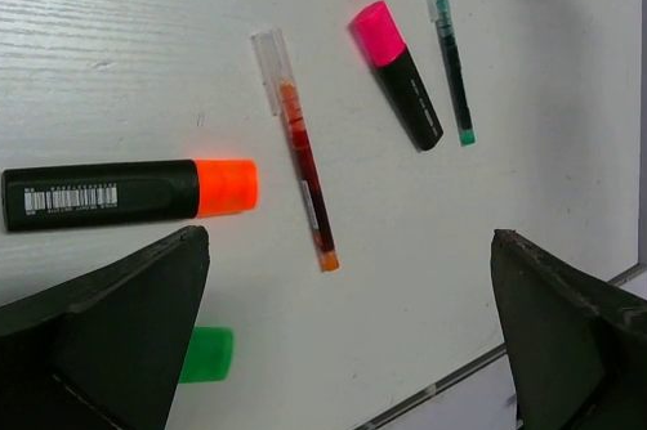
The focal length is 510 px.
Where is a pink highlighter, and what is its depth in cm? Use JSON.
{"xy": [379, 36], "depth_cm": 31.0}
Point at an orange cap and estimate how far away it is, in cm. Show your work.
Pixel: (230, 187)
Opposite edges: (226, 160), (228, 213)
Size in the image = √((228 - 226)² + (213 - 160)²) = 53 px
Actual size ≈ 2.5 cm
Distance from the camera = focal length × actual size / size in the image = 510 × 2.5 / 53 = 24.1 cm
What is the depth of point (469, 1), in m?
0.397
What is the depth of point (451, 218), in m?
0.395
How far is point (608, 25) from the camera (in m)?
0.600
